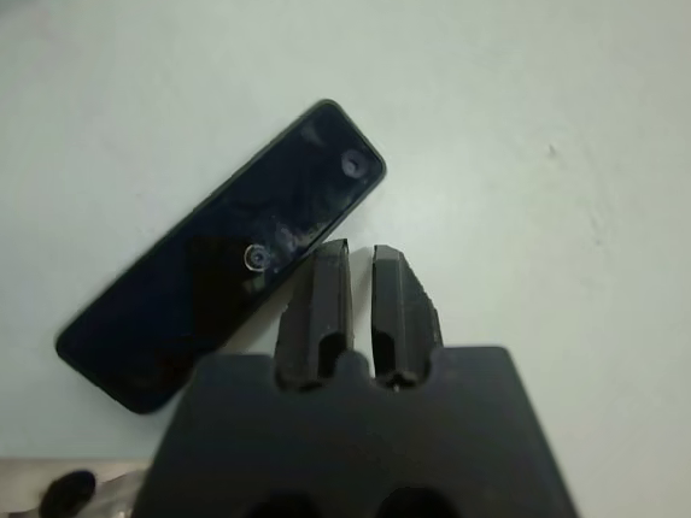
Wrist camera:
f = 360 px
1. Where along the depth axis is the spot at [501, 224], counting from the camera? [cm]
15.0 centimeters.
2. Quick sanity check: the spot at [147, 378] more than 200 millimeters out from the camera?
No.
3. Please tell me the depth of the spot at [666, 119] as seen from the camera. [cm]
18.6 centimeters.
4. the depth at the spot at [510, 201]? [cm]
15.2 centimeters.
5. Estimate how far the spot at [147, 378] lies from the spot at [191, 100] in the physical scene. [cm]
9.0 centimeters.
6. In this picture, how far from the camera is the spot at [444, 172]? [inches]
5.6 inches.
